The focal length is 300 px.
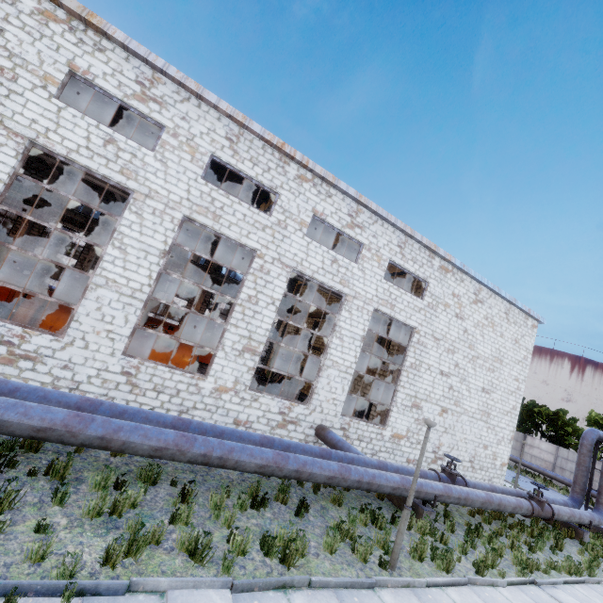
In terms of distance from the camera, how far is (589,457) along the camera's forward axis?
1625 centimetres

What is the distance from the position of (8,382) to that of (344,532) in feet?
25.8

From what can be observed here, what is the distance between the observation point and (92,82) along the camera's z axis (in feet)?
30.8

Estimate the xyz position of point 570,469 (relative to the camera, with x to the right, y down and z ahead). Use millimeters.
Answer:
(25901, 16194, 29031)

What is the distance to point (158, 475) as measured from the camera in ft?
21.9

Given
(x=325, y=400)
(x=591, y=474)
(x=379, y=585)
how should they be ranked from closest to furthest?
(x=379, y=585), (x=325, y=400), (x=591, y=474)

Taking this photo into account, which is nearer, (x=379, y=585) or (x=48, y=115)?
(x=379, y=585)

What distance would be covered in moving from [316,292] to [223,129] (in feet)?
61.6

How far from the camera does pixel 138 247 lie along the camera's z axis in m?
9.95

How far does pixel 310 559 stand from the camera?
607 centimetres

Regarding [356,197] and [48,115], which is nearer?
[48,115]

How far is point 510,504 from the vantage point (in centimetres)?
1141

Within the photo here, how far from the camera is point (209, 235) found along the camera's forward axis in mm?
11805

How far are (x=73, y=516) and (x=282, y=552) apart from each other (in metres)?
3.67

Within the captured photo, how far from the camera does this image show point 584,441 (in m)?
16.5

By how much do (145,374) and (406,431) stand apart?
40.3 feet

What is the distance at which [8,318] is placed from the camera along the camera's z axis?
36.7 feet

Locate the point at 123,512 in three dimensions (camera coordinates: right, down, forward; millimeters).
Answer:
(-3139, 3721, 5328)

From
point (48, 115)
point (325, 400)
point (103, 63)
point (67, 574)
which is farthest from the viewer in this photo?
point (325, 400)

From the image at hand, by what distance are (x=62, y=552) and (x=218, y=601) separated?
234 cm

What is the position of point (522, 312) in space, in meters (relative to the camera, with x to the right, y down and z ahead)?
(14.21, 0.70, 19.39)

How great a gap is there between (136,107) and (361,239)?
9754 mm

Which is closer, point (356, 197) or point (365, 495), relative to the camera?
point (365, 495)
